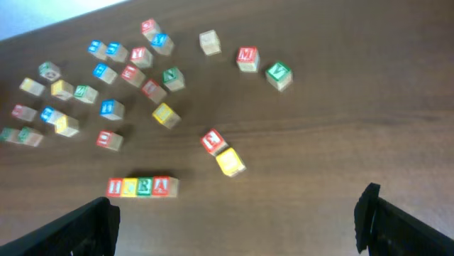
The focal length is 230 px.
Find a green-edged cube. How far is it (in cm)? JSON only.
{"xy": [279, 75], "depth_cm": 37.6}
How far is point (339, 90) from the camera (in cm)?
37.0
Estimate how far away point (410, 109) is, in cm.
33.1
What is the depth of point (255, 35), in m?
0.45
